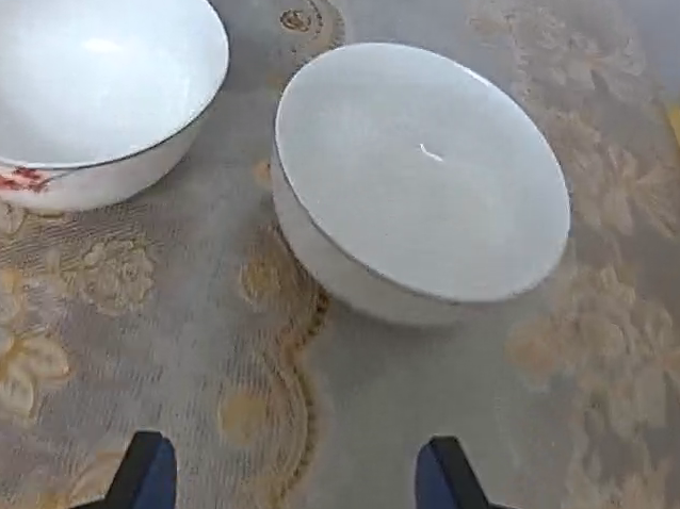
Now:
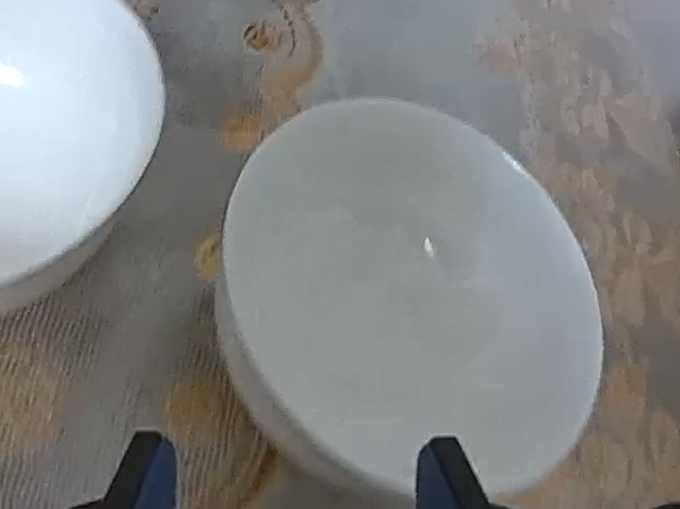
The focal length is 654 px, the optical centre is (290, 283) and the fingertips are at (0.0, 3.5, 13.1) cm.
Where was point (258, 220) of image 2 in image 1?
[297, 130]
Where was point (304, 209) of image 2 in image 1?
[329, 119]
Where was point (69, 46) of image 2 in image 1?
[152, 21]
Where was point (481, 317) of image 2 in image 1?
[471, 192]
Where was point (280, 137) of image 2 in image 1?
[305, 73]
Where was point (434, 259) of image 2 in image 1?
[430, 153]
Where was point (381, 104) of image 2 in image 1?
[381, 47]
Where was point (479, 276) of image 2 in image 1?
[466, 163]
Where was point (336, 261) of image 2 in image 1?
[359, 164]
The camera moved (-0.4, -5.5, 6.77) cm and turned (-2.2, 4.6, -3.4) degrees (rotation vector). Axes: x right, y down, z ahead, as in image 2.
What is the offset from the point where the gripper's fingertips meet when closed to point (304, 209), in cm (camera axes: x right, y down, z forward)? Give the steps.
Same point in image 1: (329, 119)
Lens distortion: small
With the camera's turn undone = (329, 119) rotated by (2.2, -4.6, 3.4) degrees = (287, 93)
Parallax in y = 93 - 209 = -116 px
Pixels from centre = 93 - 283 = -190 px
Depth = (focal length * move down - pixels from centre * move ahead) / parallax = (654 * (-5.5) - (-190) * 6.77) / (-116) = (-3597 - (-1286.3)) / (-116) = -2310.7 / (-116) = 19.9 cm
Right of the camera = (x - centre x) * depth / focal length = (304 - 290) * 19.9 / 654 = 0.4 cm
Down from the camera = (y - centre y) * depth / focal length = (209 - 283) * 19.9 / 654 = -2.3 cm
Offset = (right, down, depth) - fingertips = (0.4, -2.3, 19.9) - (0.0, 3.5, 13.1) = (0.4, -5.8, 6.8) cm
Between the fingers? no
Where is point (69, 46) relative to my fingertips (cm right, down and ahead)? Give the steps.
Same point in image 1: (152, 21)
Lens distortion: too large to triangulate
Depth by eye ≈ 19.1 cm
Right of the camera ≈ -7.1 cm
Down from the camera ≈ -7.6 cm
Offset = (right, down, depth) - fingertips = (-7.1, -7.6, 19.1) - (0.0, 3.5, 13.1) = (-7.1, -11.1, 6.0) cm
Between the fingers? no
